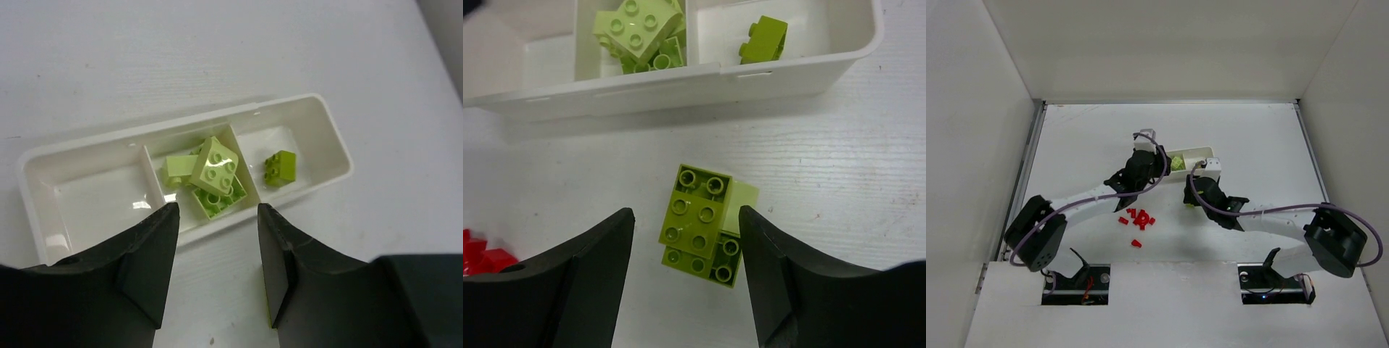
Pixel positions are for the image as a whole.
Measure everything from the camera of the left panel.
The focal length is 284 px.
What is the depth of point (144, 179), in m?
0.270
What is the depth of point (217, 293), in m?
0.271
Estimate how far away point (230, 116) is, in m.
0.262
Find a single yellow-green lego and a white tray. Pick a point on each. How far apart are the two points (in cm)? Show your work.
Single yellow-green lego: pixel (279, 167), depth ≈ 29.6 cm
White tray: pixel (329, 137), depth ≈ 31.3 cm
Offset across the image ≈ 6.7 cm
Depth offset = 31.3 - 29.6 = 1.7 cm
Total distance = sqrt(offset across the image^2 + depth offset^2) = sqrt(6.7^2 + 1.7^2) = 6.9 cm
